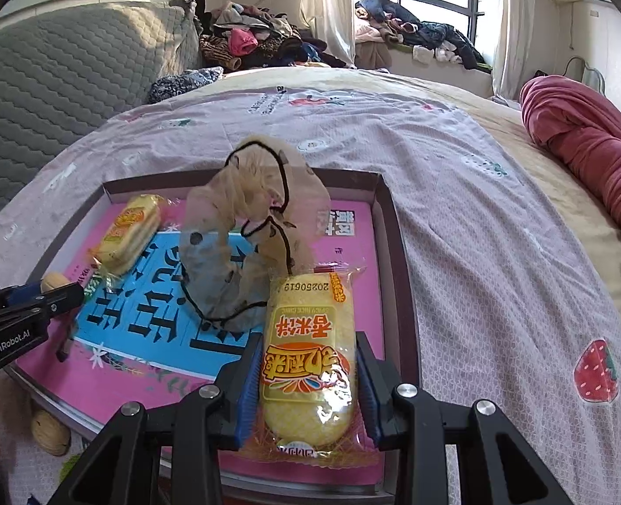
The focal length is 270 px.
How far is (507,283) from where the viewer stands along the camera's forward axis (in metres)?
0.166

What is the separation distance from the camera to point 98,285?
0.172 m

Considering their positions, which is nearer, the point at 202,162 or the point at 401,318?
the point at 401,318

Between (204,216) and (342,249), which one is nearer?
(204,216)

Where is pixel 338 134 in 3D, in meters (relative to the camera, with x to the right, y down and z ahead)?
(0.037, -0.157, 0.333)

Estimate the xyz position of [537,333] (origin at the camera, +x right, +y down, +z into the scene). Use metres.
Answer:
(0.160, 0.053, 0.133)

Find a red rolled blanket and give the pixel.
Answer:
(593, 148)

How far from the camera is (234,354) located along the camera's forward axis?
13.8 centimetres

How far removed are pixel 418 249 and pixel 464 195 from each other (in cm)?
11.1

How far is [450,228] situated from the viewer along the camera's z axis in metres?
0.211

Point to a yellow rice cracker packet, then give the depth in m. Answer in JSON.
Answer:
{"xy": [306, 371], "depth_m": 0.091}

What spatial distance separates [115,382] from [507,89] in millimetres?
2999

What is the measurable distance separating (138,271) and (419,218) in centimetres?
23.5

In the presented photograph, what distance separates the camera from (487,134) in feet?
1.295

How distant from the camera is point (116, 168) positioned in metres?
0.314

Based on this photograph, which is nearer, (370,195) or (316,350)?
(316,350)

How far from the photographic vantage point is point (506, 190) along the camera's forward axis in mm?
264

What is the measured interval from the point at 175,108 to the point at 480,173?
2.110 ft

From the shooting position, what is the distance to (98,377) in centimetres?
11.9
